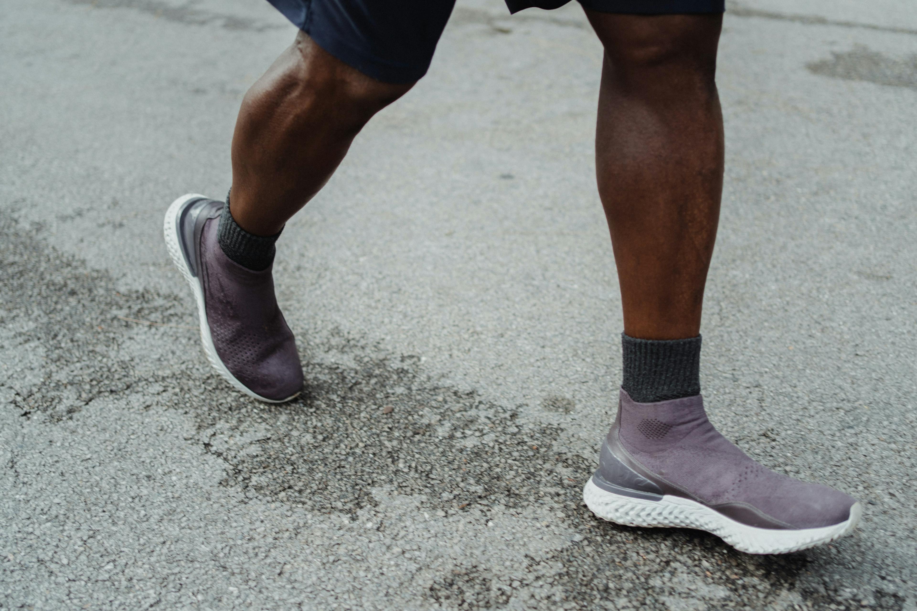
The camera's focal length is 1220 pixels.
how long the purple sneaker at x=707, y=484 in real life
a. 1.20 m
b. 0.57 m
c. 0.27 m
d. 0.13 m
c
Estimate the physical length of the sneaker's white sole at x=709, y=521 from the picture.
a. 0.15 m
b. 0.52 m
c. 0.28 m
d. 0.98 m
c
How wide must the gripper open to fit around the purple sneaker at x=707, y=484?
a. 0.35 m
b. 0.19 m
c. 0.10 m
c
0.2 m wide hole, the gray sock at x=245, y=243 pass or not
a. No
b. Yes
b
